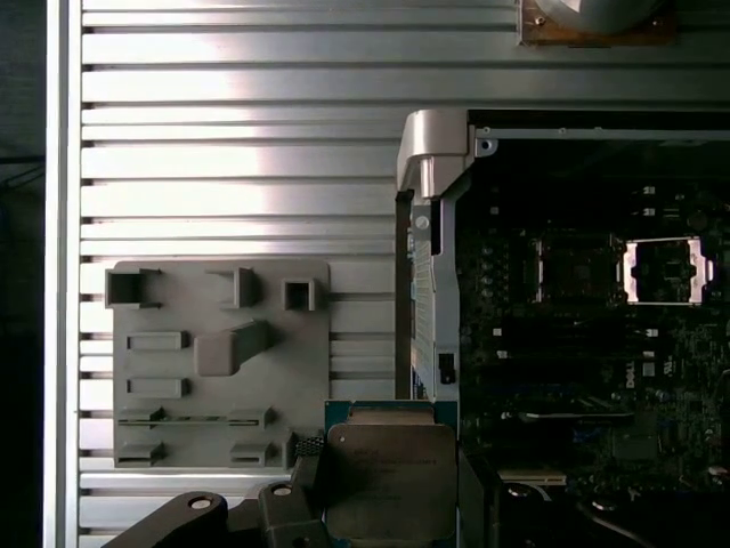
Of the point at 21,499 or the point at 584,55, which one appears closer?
the point at 584,55

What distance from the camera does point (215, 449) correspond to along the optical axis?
1.479 ft

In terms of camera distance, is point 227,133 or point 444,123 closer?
point 444,123

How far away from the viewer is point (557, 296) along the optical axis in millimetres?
437

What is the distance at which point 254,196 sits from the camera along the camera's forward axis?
0.463m

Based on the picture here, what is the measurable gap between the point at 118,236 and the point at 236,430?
0.764ft

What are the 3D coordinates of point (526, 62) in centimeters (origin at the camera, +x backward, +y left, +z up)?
(-46.3, -16.9, 22.3)

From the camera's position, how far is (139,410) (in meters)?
0.446

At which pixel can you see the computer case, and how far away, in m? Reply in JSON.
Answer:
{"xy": [440, 142], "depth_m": 0.292}

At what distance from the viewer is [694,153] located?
0.343 metres

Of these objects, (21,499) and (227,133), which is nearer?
(227,133)

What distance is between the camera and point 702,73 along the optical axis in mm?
460

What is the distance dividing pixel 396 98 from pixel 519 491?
1.387 ft

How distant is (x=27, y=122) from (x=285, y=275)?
1321 mm

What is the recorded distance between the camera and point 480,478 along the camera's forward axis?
4.88 inches

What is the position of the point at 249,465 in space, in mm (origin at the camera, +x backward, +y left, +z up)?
(-430, 108, -178)

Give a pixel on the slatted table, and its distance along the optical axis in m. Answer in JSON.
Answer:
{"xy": [228, 148], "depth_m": 0.464}

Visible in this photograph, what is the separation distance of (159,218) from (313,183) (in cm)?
16.3

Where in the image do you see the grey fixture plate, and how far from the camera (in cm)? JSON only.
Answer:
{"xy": [181, 299], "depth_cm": 45.5}

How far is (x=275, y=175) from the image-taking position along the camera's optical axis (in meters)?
0.463
